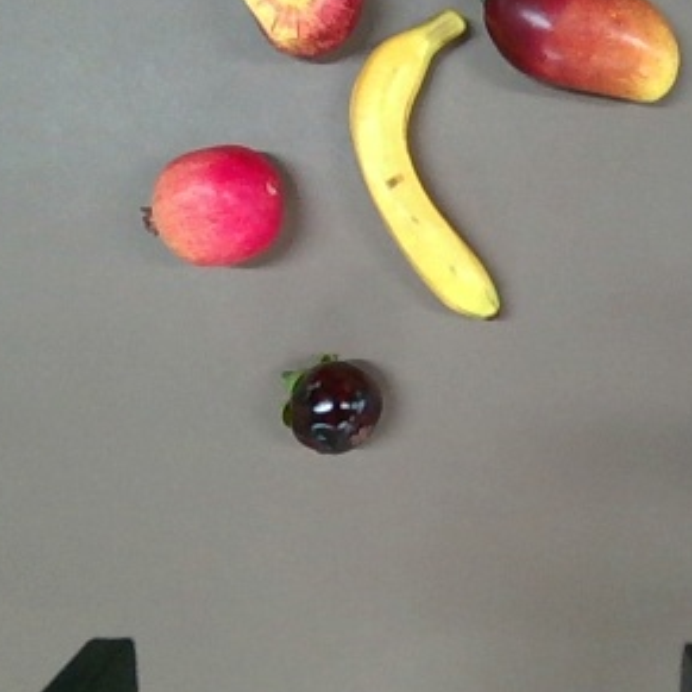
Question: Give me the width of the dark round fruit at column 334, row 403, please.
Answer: 57 millimetres

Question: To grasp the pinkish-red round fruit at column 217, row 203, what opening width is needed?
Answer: 77 millimetres

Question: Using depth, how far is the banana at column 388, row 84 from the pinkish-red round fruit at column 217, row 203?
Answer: 125 millimetres

